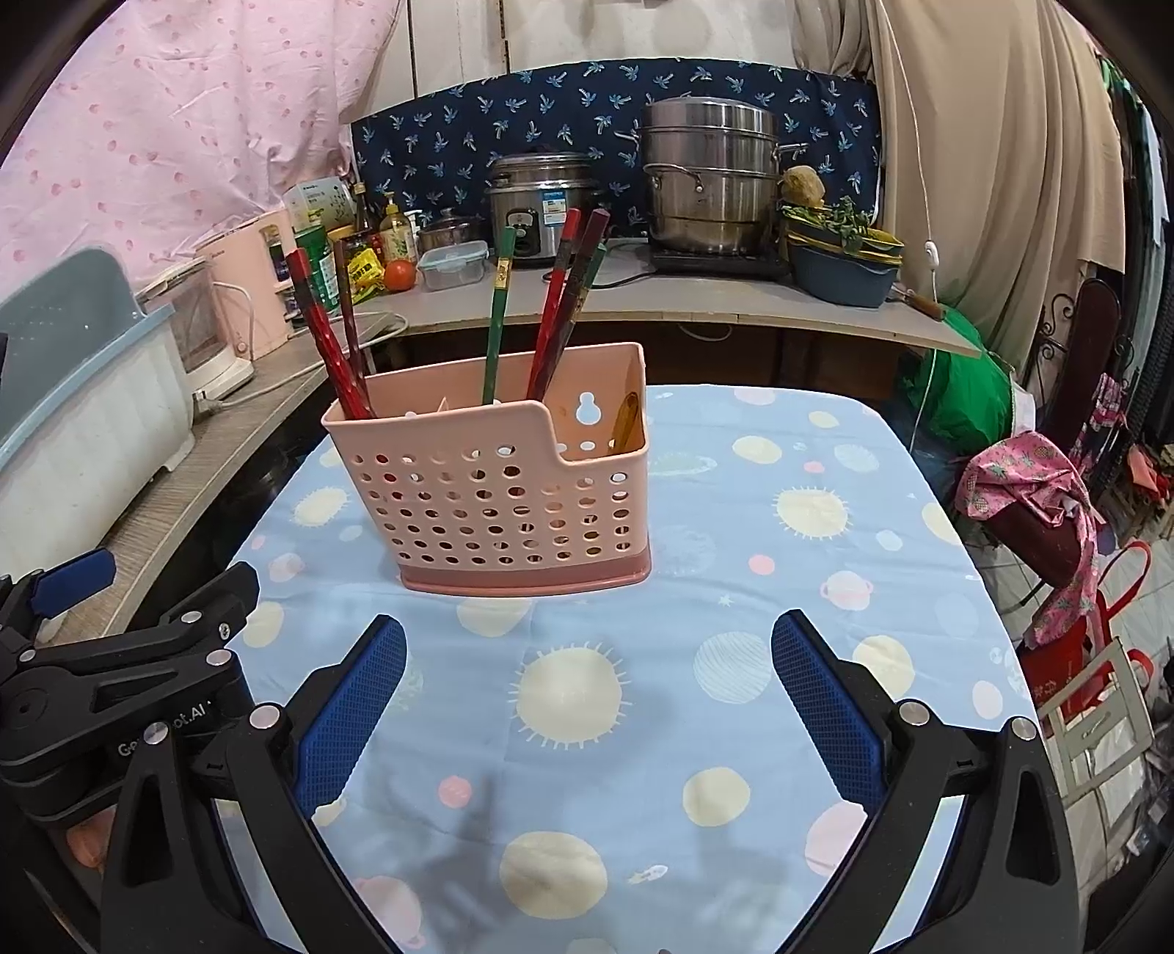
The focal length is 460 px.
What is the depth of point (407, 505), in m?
0.261
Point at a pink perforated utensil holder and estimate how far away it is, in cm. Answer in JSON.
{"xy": [507, 498], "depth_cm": 25.2}
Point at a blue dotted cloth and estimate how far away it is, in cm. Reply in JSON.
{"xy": [593, 773], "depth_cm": 20.9}
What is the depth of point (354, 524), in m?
0.374
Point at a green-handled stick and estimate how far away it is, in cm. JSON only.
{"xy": [507, 240], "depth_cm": 23.1}
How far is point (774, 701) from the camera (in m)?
0.226
